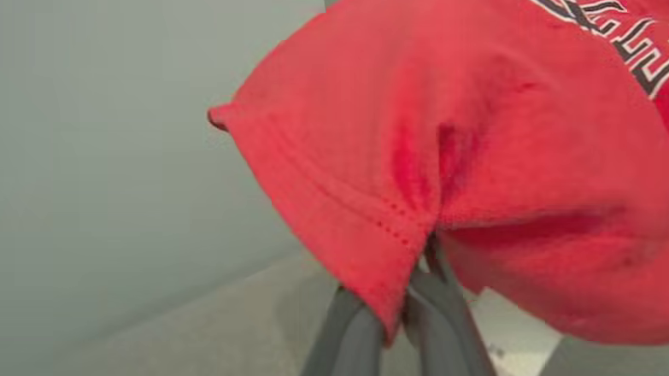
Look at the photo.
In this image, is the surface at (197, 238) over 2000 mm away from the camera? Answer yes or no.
no
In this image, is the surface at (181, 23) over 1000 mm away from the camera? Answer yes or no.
no
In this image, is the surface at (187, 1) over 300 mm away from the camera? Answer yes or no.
yes
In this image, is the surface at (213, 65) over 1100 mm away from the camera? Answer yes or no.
no
